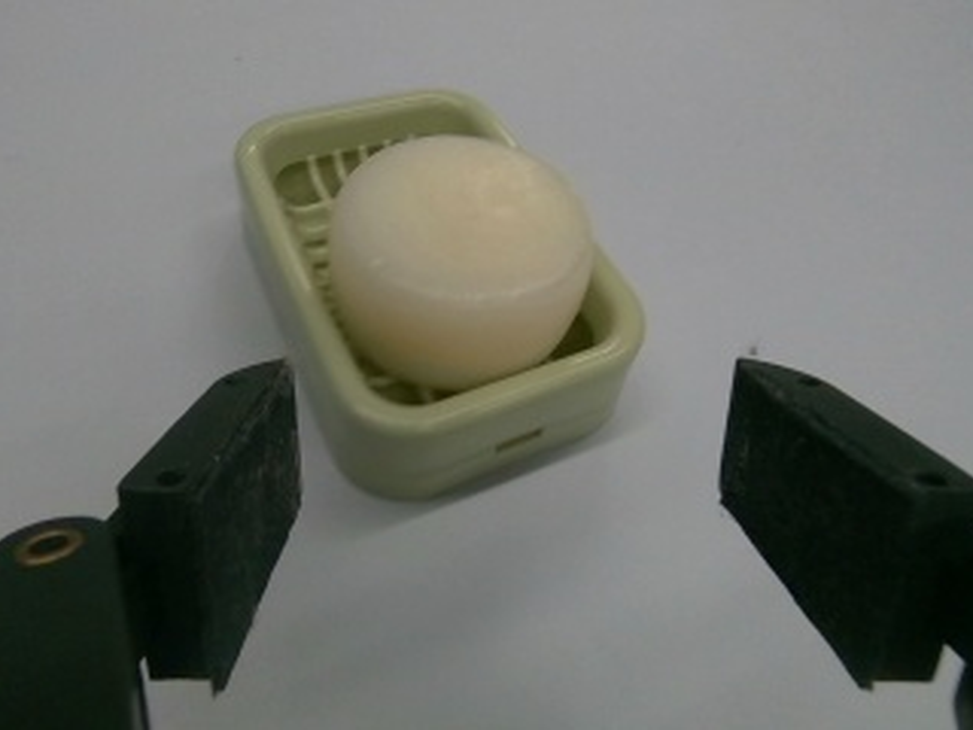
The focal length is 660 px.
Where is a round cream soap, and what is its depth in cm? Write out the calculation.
Location: (460, 235)
Endpoints: (329, 263), (591, 263)
Size in the image = 591 - 329 = 262 px
True size ≈ 6.5 cm
Distance from the camera = focal length × true size / size in the image = 660 × 6.5 / 262 = 16.4 cm
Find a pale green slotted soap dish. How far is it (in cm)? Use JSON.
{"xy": [415, 439], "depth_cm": 15.0}
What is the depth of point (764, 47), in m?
0.323
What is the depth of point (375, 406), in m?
0.149
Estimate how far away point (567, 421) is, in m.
0.174
